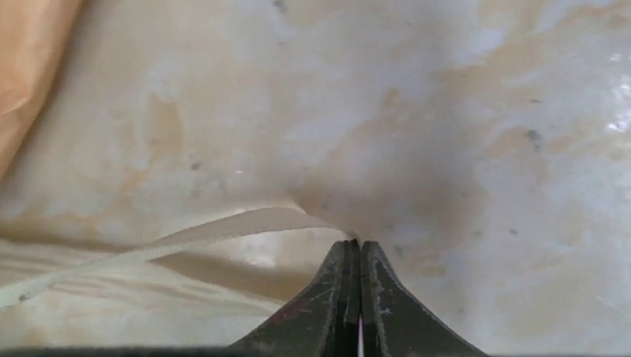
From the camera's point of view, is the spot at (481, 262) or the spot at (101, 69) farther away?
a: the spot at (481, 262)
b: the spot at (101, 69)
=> b
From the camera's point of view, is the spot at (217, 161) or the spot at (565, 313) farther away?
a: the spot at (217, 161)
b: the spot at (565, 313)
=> a
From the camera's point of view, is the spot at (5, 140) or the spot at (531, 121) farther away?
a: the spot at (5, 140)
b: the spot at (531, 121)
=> a
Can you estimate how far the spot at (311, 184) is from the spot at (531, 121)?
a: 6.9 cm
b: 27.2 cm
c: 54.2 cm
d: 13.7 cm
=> a
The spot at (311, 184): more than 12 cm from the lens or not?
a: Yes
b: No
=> a
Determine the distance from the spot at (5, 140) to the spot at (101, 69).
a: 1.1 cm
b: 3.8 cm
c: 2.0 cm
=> b
